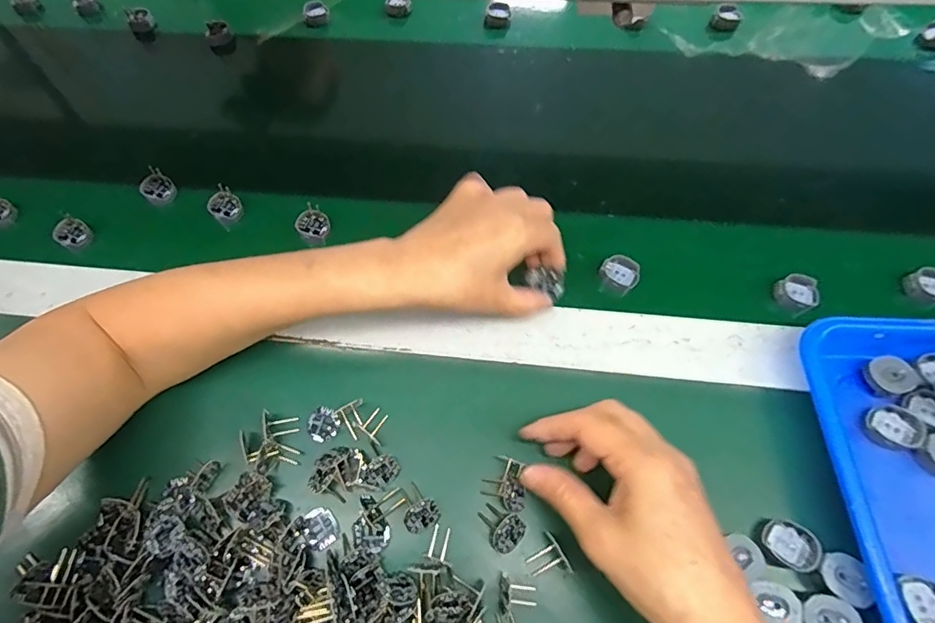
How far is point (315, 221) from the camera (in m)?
0.440
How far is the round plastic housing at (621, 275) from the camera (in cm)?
41.5
